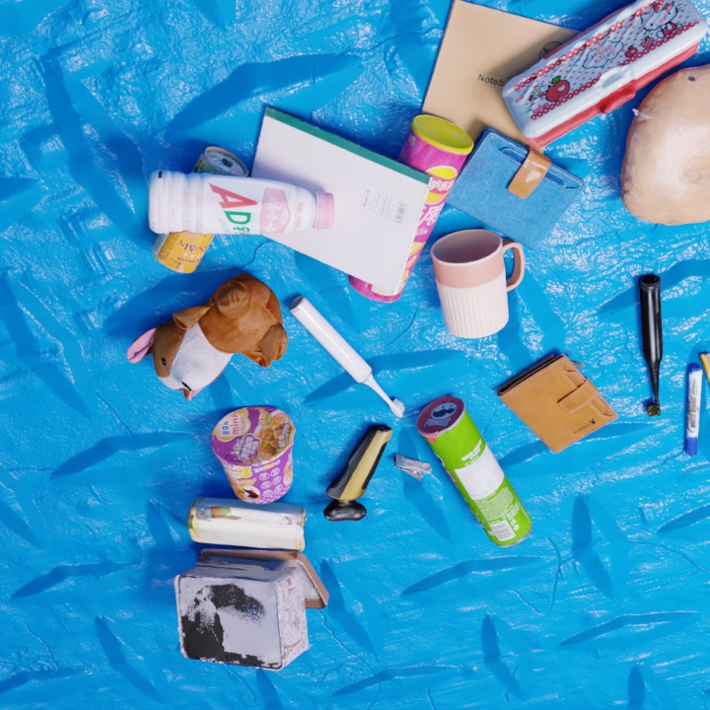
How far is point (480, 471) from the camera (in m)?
1.210
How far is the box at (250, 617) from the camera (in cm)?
134.2
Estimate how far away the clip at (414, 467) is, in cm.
127.2
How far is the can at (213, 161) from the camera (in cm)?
104.9
